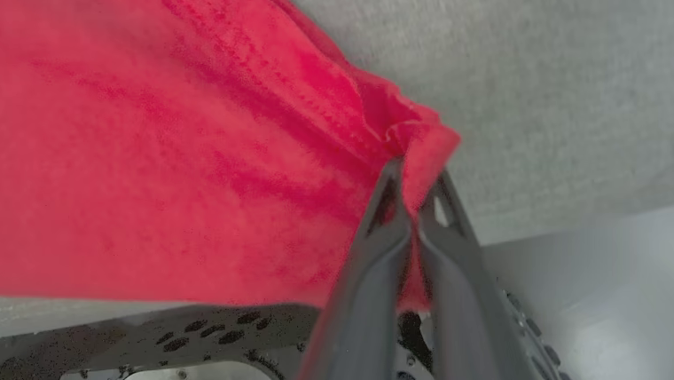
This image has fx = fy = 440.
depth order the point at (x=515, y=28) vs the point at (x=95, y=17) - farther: The point at (x=95, y=17).
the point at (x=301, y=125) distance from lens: 0.13 meters.
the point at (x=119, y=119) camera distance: 0.15 meters.
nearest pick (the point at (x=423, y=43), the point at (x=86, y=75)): The point at (x=423, y=43).
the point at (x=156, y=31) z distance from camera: 0.13 meters.
